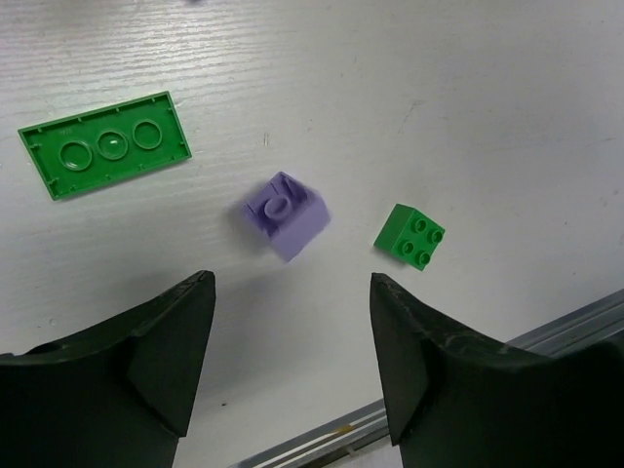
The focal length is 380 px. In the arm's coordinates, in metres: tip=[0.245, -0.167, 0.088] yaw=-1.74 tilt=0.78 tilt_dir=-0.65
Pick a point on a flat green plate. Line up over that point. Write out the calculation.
Flat green plate: pixel (103, 145)
Where the gripper would land: (240, 242)
Offset right in the picture ≈ -0.064 m
Offset up in the picture ≈ 0.052 m
Picture right, in the arm's axes = (cos(yaw), sin(yaw)) = (cos(-1.74), sin(-1.74)) = (-0.168, -0.986)
Picture up, in the arm's axes = (-sin(yaw), cos(yaw)) = (0.986, -0.168)
Move = offset right × picture right + offset up × picture up = -0.064 × (-0.168, -0.986) + 0.052 × (0.986, -0.168) = (0.062, 0.054) m
Goal = tip + move = (0.245, -0.167) + (0.062, 0.054) = (0.307, -0.113) m
Length of the move = √(0.062² + 0.054²) = 0.082 m
Lined up to begin with (within 0.02 m)? 0.082 ≥ 0.02, so no
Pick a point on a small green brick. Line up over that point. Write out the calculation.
Small green brick: pixel (409, 237)
Where the gripper would land: (240, 242)
Offset right in the picture ≈ 0.103 m
Offset up in the picture ≈ -0.003 m
Picture right, in the arm's axes = (cos(yaw), sin(yaw)) = (cos(-1.74), sin(-1.74)) = (-0.168, -0.986)
Picture up, in the arm's axes = (-sin(yaw), cos(yaw)) = (0.986, -0.168)
Move = offset right × picture right + offset up × picture up = 0.103 × (-0.168, -0.986) + (-0.003) × (0.986, -0.168) = (-0.020, -0.101) m
Goal = tip + move = (0.245, -0.167) + (-0.020, -0.101) = (0.225, -0.268) m
Length of the move = √((-0.020)² + (-0.101)²) = 0.103 m
Lined up to begin with (within 0.02 m)? 0.103 ≥ 0.02, so no
